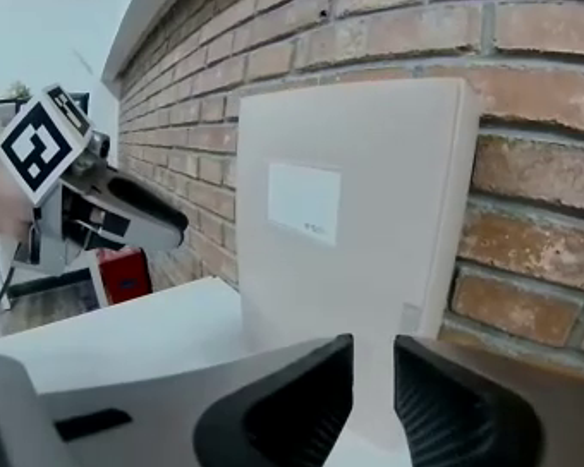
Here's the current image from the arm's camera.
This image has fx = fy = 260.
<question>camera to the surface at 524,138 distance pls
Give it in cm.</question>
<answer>13.7</answer>
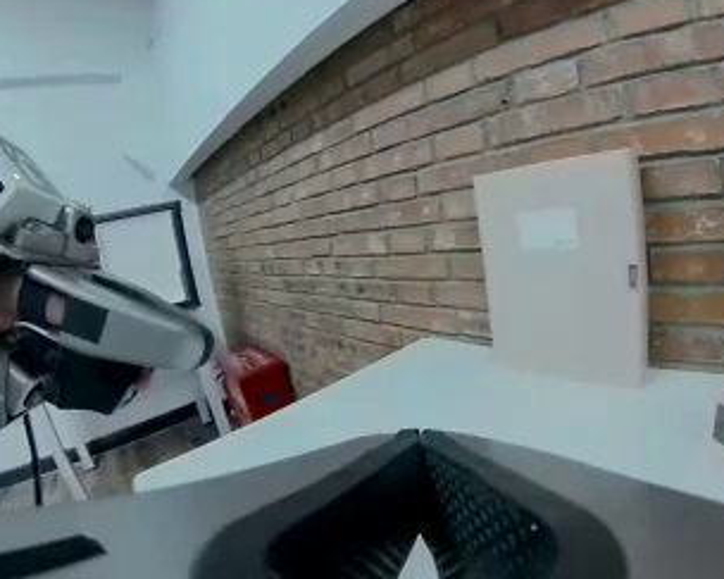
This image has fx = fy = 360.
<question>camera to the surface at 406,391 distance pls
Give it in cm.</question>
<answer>58.4</answer>
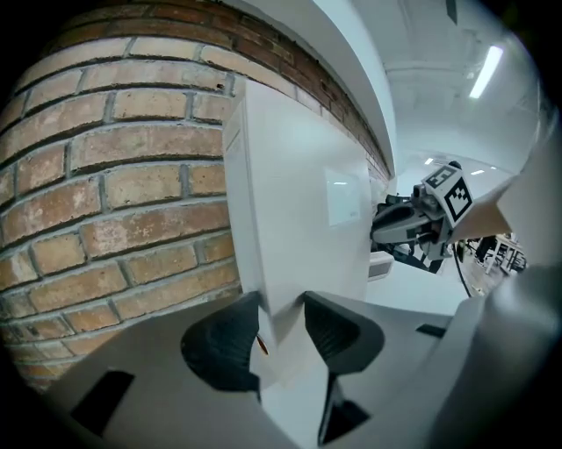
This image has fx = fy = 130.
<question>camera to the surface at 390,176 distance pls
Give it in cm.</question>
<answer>246.8</answer>
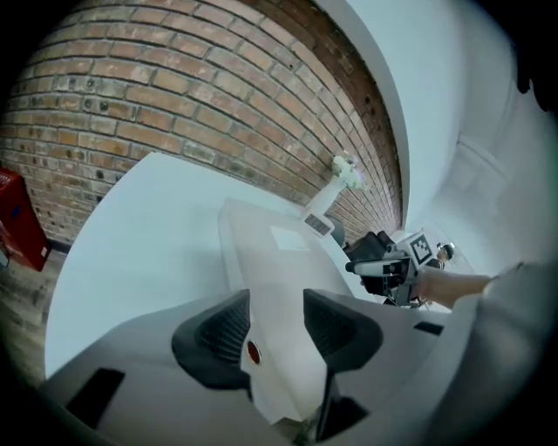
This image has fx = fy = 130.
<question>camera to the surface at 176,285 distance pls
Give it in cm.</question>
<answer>13.8</answer>
